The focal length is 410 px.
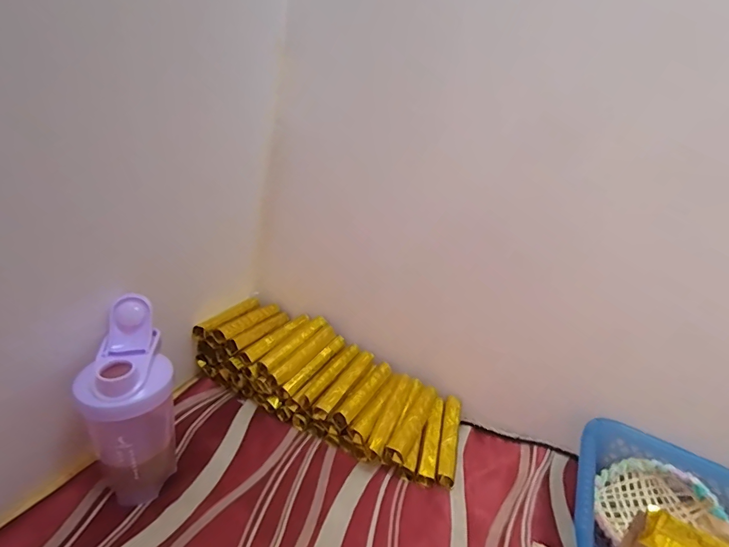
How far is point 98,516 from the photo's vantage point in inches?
16.80

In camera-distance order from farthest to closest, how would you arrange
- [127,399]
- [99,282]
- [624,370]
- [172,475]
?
[624,370] → [99,282] → [172,475] → [127,399]

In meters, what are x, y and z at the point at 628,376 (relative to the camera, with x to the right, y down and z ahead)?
(0.402, 0.157, 0.628)

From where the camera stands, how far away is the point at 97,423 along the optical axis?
1.271ft

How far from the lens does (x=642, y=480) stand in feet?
1.615

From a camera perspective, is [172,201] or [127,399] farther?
[172,201]

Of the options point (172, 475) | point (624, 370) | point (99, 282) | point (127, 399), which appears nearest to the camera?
point (127, 399)

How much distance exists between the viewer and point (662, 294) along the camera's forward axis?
0.622m

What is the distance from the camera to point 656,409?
601 millimetres

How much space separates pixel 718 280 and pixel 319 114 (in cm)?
62.7

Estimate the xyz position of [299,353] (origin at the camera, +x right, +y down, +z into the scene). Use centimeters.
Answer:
(-9.3, 11.5, 59.5)

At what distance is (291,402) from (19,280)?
0.350 meters

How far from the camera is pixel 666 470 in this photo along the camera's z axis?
1.580 feet

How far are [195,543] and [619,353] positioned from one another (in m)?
0.626

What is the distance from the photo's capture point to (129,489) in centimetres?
45.4

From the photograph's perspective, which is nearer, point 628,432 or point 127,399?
point 127,399

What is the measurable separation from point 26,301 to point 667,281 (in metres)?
0.871

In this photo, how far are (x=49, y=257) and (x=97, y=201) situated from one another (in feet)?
0.331

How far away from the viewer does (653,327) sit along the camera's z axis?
62.3 cm

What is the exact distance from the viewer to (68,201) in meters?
0.399

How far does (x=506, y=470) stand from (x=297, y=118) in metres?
0.563

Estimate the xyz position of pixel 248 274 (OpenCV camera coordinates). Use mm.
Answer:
(-206, 1, 736)

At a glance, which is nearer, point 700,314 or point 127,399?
point 127,399
